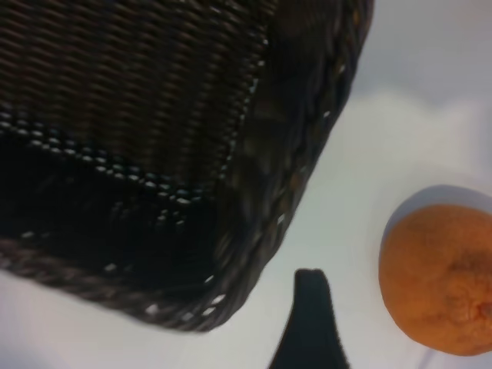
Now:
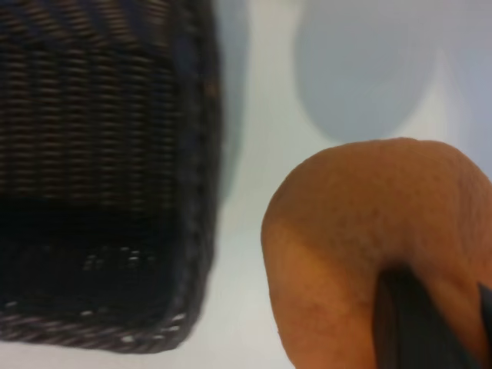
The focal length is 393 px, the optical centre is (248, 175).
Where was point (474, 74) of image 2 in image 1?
out of view
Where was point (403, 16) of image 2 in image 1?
out of view
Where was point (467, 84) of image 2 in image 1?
out of view
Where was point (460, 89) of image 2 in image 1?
out of view
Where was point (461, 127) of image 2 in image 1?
out of view
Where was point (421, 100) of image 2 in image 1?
out of view
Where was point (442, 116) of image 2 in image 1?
out of view
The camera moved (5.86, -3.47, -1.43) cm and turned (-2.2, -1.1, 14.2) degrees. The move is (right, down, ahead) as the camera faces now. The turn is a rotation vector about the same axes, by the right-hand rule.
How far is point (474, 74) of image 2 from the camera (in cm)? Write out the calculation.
In image 1: out of view, so can't triangulate
Depth ≈ 27.0 cm
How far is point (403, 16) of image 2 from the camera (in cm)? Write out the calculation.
In image 1: out of view, so can't triangulate
Depth ≈ 26.4 cm
